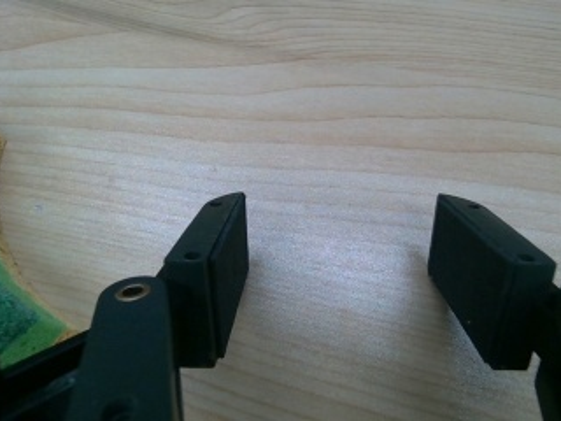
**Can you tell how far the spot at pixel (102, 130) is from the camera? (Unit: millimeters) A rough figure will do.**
139

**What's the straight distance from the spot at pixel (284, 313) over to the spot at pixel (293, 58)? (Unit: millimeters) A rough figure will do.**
101

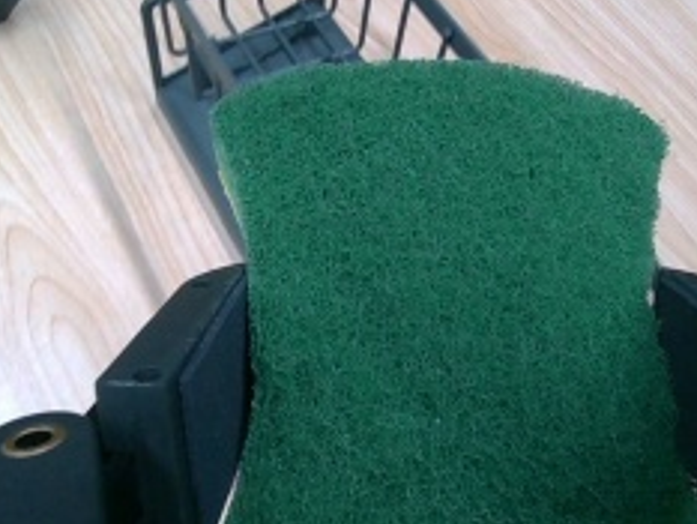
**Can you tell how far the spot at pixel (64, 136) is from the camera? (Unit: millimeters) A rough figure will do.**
329

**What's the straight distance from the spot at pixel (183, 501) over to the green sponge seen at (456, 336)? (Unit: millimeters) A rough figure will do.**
37

